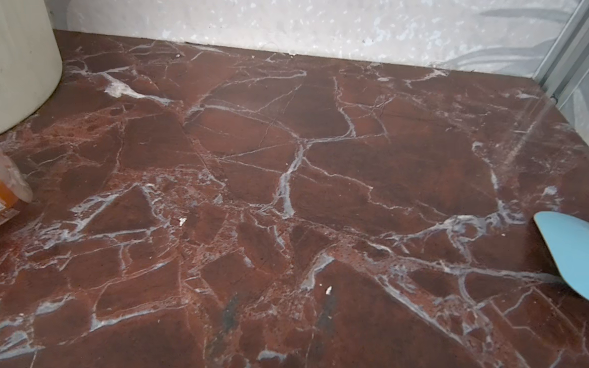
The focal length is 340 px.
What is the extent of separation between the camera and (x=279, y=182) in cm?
25.3

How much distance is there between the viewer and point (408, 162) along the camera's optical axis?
28.7 centimetres

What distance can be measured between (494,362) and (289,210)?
140mm

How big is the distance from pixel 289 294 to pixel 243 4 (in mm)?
335

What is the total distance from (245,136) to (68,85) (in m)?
0.175

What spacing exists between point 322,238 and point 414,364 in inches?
3.29

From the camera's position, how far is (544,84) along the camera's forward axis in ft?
1.443

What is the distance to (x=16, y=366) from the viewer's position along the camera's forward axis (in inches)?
5.85

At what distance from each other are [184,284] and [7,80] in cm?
20.4

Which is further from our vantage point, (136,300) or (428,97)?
(428,97)

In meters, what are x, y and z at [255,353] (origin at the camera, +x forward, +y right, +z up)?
(0.169, -0.020, -0.081)

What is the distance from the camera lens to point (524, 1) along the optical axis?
408mm

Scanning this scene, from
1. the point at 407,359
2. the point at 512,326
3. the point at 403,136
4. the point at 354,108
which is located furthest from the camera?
the point at 354,108

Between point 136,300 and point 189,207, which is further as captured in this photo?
point 189,207

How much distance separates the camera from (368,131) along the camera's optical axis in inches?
12.18

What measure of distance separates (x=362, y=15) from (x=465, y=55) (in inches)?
5.46

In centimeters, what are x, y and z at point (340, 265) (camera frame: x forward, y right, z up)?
(21.1, 2.7, -4.7)

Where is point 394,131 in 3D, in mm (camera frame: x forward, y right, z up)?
(314, 87, 42)

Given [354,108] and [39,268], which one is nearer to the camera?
[39,268]

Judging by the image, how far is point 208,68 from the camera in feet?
1.158

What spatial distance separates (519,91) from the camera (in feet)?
1.274

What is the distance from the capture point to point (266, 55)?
383mm

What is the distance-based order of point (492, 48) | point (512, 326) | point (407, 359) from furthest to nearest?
1. point (492, 48)
2. point (512, 326)
3. point (407, 359)
